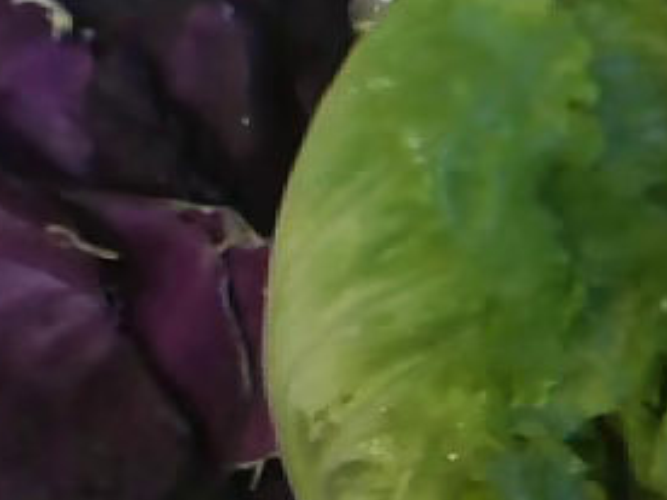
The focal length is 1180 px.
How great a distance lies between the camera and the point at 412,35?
155 mm

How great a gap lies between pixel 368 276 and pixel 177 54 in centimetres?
5.3

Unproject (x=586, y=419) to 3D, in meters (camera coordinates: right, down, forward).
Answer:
(0.036, 0.025, 0.168)

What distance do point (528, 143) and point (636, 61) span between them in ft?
0.064

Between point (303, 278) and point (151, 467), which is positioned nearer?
point (303, 278)

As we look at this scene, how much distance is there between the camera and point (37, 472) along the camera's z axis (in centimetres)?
19.0

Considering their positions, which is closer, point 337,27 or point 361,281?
point 361,281

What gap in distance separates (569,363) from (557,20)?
47 mm

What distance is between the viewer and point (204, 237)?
0.178 metres

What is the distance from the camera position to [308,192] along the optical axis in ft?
0.530

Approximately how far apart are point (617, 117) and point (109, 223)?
77mm

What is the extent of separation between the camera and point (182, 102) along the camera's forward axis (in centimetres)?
18.9

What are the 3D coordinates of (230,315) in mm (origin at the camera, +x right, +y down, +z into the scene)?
(-15, 10, 178)

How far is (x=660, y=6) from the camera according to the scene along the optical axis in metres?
0.154

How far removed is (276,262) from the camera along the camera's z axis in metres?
0.169

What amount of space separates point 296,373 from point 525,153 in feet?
0.151

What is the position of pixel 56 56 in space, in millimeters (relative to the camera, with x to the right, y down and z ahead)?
(-42, -30, 191)

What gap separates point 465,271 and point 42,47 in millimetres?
79

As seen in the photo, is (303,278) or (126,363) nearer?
(303,278)

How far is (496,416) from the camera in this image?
0.163m

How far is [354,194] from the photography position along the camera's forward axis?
158mm
